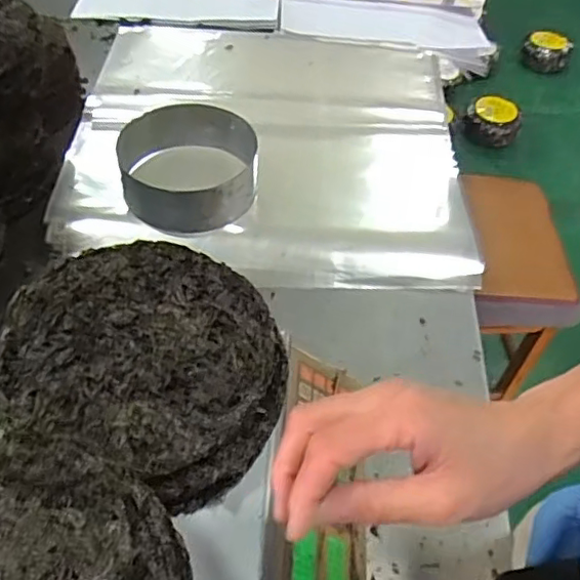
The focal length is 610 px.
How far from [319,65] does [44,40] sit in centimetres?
43.8

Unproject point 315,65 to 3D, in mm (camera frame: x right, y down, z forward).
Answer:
(43, -389, 1036)

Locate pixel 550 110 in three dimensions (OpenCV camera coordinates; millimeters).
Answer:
(750, -518, 1716)

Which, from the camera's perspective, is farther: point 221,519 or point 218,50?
point 218,50

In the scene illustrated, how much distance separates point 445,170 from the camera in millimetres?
879

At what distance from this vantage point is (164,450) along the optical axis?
1.273 ft

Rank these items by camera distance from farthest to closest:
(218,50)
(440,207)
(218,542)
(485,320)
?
(218,50) → (485,320) → (440,207) → (218,542)

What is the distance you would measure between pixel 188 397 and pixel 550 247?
2.544 feet

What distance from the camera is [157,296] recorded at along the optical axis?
0.46 m

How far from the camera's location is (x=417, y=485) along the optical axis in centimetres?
27.8

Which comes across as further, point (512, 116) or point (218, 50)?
point (512, 116)

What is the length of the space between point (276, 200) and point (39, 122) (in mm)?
365

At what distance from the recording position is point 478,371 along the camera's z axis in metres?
0.74

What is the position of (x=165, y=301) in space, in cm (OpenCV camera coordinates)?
(-9.2, 0.9, 45.3)

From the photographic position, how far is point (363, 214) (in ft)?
2.77

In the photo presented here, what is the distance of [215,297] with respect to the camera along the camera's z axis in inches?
17.91

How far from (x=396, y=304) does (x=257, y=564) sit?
461mm

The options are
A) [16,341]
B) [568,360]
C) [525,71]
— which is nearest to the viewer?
[16,341]

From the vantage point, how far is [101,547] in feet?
1.02

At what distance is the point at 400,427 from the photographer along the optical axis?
268 millimetres

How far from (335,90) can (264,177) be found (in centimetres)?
23.8

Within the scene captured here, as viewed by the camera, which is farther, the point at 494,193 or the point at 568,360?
the point at 568,360

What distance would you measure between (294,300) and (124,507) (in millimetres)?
460
